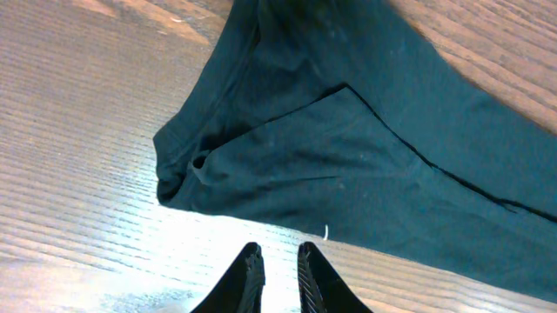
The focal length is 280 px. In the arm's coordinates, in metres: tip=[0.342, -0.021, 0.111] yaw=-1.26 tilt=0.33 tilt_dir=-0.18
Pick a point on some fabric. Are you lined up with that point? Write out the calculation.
Fabric: pixel (332, 131)
Going straight down, the gripper lands at: (254, 176)
Error right in the picture: about 0.060 m
Error up in the picture: about 0.032 m
Picture right, in the arm's axes = (cos(yaw), sin(yaw)) = (cos(-1.26), sin(-1.26)) = (0.306, -0.952)
Picture up, in the arm's axes = (-sin(yaw), cos(yaw)) = (0.952, 0.306)
Move = error right * picture right + error up * picture up = 0.060 * (0.306, -0.952) + 0.032 * (0.952, 0.306) = (0.049, -0.047) m
Goal = tip + move = (0.342, -0.021) + (0.049, -0.047) = (0.391, -0.068) m
Distance to move = sqrt(0.049^2 + (-0.047)^2) = 0.068 m
Lined up (within 0.02 m)? 0.068 >= 0.02, so no
